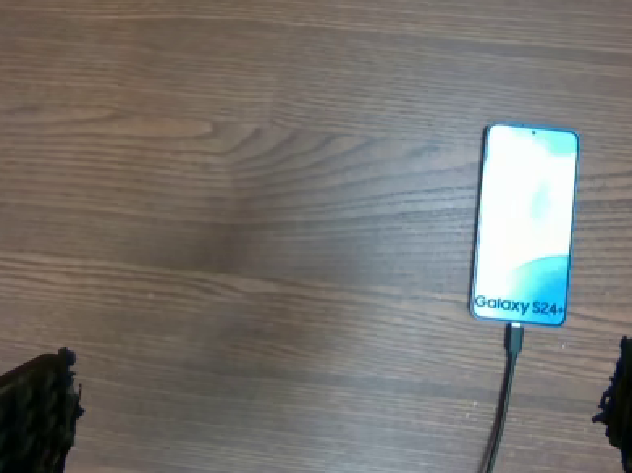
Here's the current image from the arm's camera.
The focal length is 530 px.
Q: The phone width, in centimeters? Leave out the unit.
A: 7.6
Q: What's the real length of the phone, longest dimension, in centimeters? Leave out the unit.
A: 15.6
